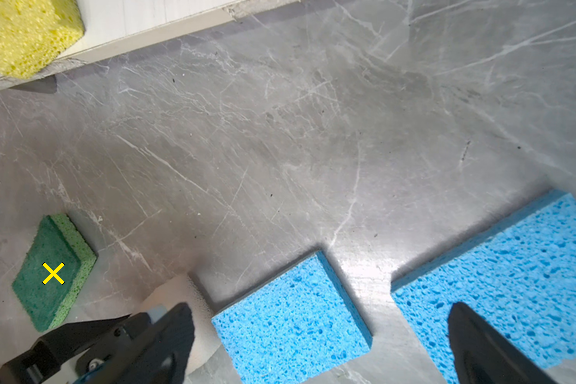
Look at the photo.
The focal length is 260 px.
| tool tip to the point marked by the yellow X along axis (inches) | 6 |
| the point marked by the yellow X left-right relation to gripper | left |
